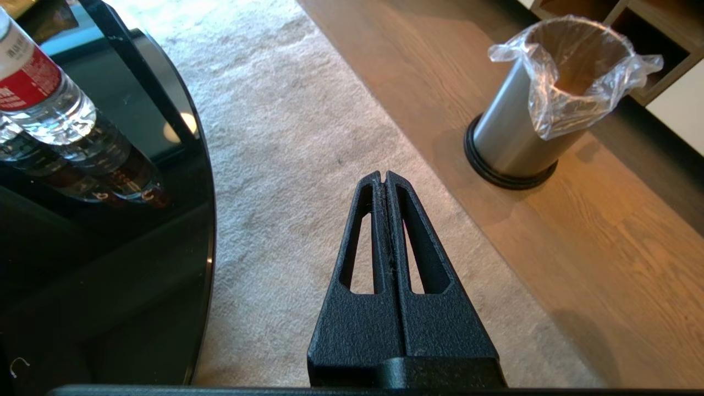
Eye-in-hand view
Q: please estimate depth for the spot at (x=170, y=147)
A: Roughly 37.5 centimetres.
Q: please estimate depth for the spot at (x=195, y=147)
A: Roughly 37.1 centimetres.
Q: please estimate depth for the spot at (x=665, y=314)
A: Roughly 74.2 centimetres.
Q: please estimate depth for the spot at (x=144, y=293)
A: Roughly 31.1 centimetres.
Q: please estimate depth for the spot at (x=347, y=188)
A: Roughly 84.2 centimetres.
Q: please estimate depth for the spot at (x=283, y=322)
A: Roughly 71.6 centimetres.
